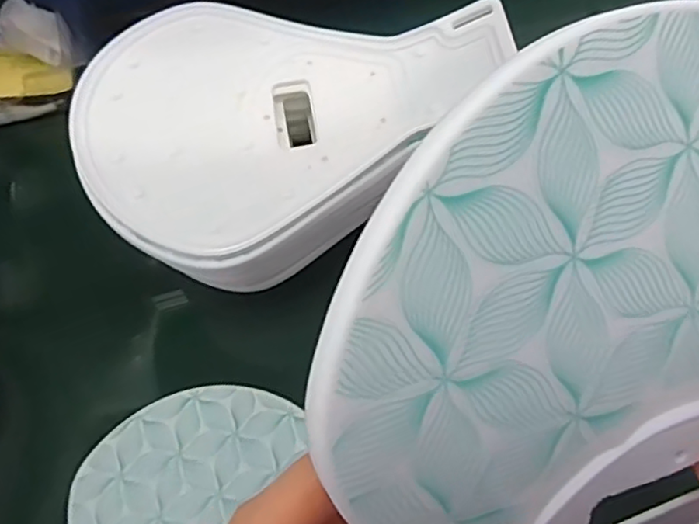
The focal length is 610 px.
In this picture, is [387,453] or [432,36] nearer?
[387,453]

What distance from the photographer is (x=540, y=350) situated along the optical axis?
12.6 cm

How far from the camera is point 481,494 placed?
0.134 m

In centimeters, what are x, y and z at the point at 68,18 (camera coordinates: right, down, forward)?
(-22.5, -19.8, 52.5)

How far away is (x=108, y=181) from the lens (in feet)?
1.160

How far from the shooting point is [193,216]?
1.168 ft

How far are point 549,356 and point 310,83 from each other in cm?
30.4

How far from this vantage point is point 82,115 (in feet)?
1.212

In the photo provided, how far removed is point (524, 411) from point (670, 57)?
0.269 feet

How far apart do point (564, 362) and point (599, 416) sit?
18 millimetres

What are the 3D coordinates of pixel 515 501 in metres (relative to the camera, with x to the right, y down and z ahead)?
(0.039, 0.056, 0.138)

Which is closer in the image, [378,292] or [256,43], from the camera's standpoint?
[378,292]

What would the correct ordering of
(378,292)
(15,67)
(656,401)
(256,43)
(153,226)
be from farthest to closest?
1. (15,67)
2. (256,43)
3. (153,226)
4. (656,401)
5. (378,292)

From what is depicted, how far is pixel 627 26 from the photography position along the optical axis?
119mm

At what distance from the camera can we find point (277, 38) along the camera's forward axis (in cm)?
40.5

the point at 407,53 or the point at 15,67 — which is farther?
the point at 15,67

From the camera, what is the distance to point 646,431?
140mm

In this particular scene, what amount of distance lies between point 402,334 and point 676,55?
0.084 metres

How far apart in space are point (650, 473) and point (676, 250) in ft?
0.192

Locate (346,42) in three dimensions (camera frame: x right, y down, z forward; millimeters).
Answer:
(0, -142, 397)

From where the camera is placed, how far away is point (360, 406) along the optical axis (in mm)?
114

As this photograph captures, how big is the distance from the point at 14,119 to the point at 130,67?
0.195 metres

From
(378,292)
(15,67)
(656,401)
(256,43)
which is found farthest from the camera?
(15,67)
